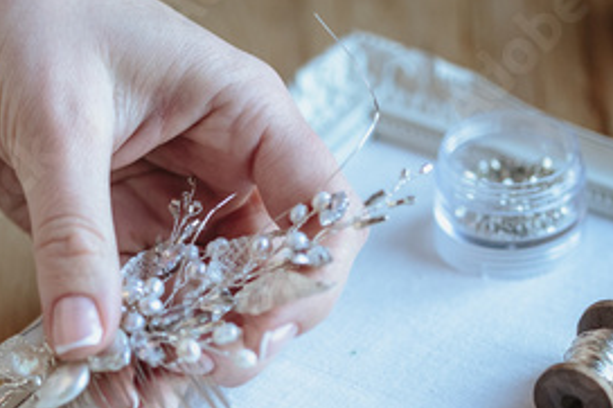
How broad is the clear glass object at pixel (508, 194)? 4.3 centimeters
Kindly provide the distance between the clear glass object at pixel (508, 194) and the silver wire sprig at pixel (136, 366). 11.0 centimeters
